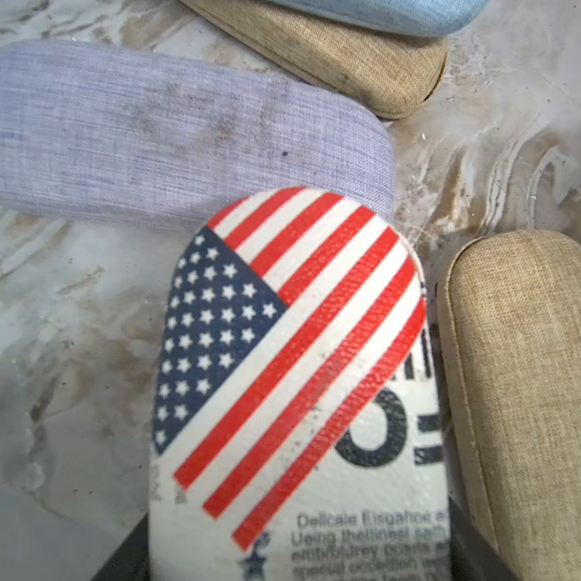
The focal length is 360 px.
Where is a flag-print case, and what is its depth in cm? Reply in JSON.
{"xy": [300, 475], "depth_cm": 6.4}
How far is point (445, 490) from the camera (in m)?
0.070
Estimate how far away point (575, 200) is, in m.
0.180
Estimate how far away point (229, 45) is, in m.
0.172
